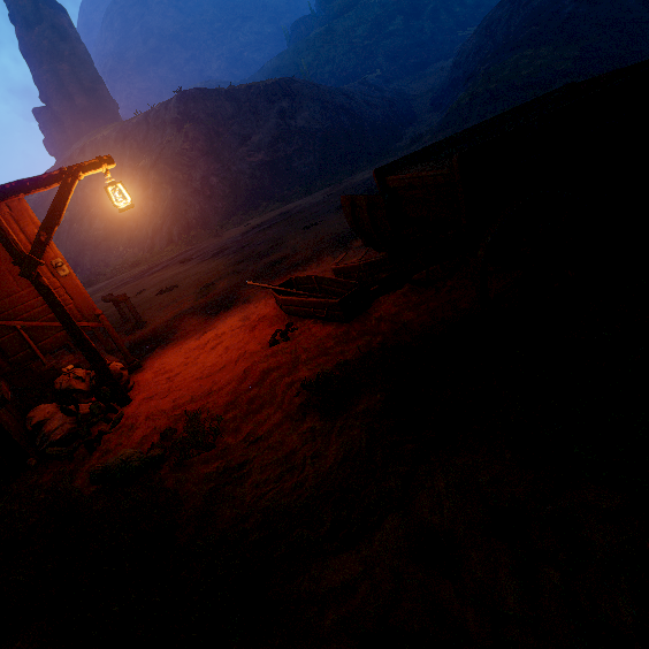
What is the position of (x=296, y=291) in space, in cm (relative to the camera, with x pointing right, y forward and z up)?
(-40, 509, 46)

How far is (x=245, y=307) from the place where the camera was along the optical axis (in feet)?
23.4

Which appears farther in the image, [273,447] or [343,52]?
[343,52]

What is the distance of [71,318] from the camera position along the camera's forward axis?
15.3 ft

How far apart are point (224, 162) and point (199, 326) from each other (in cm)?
2760

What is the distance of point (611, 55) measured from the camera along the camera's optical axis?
19.0m

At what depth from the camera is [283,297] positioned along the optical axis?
5.62 m

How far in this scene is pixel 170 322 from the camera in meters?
8.36

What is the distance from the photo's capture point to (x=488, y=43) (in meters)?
27.5

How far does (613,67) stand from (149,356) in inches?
1012

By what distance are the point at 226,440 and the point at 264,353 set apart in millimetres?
1585

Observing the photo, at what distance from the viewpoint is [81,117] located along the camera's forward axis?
50.2 meters

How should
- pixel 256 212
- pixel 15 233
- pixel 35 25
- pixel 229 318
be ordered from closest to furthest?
pixel 15 233 → pixel 229 318 → pixel 256 212 → pixel 35 25

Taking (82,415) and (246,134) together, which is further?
(246,134)

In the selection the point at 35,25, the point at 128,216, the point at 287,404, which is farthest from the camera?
the point at 35,25

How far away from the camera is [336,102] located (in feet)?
108

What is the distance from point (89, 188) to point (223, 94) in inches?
707

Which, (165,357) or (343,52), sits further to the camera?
(343,52)

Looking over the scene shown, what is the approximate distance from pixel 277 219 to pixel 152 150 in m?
26.1

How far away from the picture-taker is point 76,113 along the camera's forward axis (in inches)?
1961

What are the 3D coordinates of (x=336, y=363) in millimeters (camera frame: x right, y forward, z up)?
(127, 4017, -414)

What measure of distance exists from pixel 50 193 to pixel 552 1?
49643 millimetres

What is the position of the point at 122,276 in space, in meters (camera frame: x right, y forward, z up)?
(-13.28, 23.73, 3.15)
